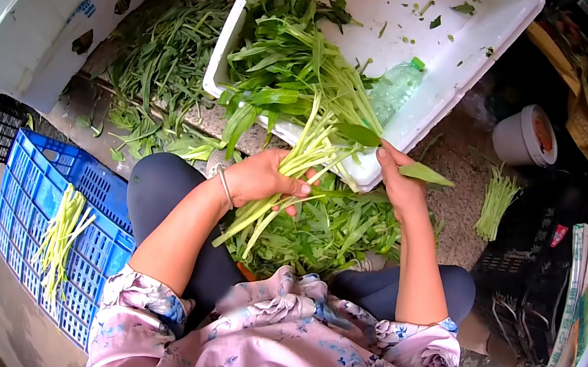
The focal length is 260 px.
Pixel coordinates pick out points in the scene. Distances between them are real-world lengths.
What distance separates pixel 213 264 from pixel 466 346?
1.146 meters

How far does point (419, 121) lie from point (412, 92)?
0.620ft

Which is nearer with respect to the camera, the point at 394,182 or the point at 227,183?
the point at 227,183

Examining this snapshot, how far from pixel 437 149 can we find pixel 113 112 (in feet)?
3.669

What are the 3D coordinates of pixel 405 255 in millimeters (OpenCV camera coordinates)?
(165, 105, 348)

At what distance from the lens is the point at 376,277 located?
558mm

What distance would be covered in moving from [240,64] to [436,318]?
595 millimetres

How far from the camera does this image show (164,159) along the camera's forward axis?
31.3 cm

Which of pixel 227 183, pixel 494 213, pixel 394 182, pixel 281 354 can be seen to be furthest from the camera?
pixel 494 213

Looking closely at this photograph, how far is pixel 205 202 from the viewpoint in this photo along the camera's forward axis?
0.292 metres

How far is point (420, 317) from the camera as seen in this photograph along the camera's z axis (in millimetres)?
300

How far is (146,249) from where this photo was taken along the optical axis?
10.60 inches

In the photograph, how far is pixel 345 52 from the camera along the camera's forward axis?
575 mm

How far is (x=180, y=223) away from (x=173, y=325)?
0.133m

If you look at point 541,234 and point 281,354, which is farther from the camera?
point 541,234

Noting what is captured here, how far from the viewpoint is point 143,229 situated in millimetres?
321

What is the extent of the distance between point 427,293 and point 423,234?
88mm

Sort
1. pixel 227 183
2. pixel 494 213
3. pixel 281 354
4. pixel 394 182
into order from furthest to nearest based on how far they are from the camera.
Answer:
pixel 494 213 > pixel 394 182 > pixel 227 183 > pixel 281 354

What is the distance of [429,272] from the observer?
1.039 feet

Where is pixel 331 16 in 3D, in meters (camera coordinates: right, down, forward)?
(0.080, -0.403, 0.520)

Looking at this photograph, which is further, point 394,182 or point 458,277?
point 458,277

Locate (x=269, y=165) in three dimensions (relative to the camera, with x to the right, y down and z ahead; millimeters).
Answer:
(-30, -23, 326)

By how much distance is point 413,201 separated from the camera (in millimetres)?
331
